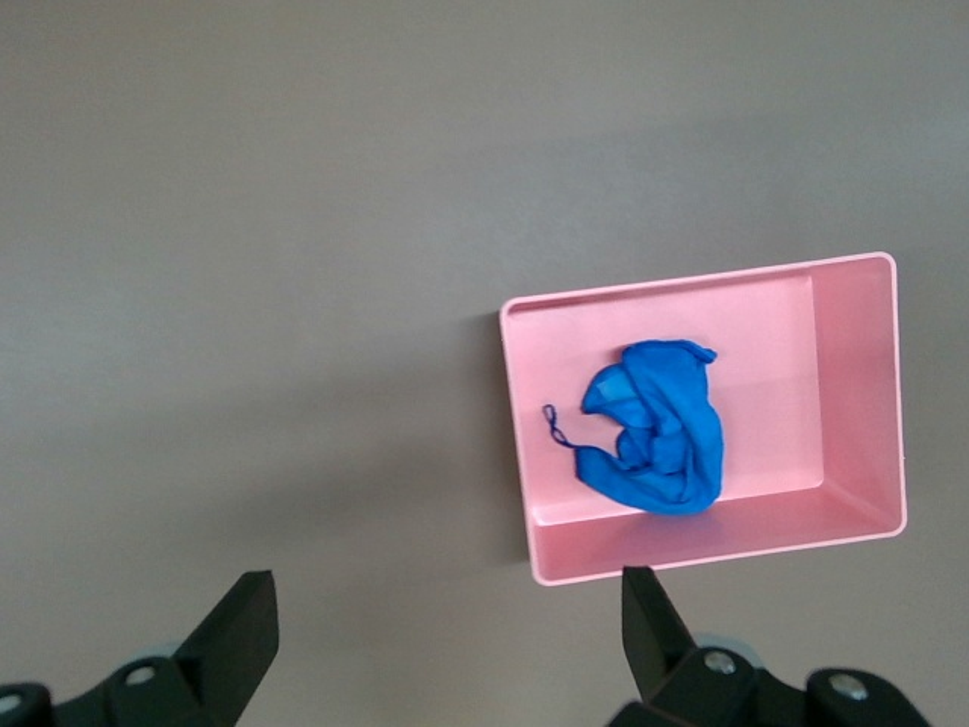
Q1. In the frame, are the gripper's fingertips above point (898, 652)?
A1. Yes

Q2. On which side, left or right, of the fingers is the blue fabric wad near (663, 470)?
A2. Right

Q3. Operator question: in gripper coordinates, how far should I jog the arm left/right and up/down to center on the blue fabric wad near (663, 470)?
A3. 18.4 cm to the right, then 8.7 cm down

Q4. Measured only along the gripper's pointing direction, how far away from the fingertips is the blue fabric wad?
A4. Roughly 39.2 cm

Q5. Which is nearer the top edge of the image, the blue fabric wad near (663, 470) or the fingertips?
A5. The blue fabric wad near (663, 470)

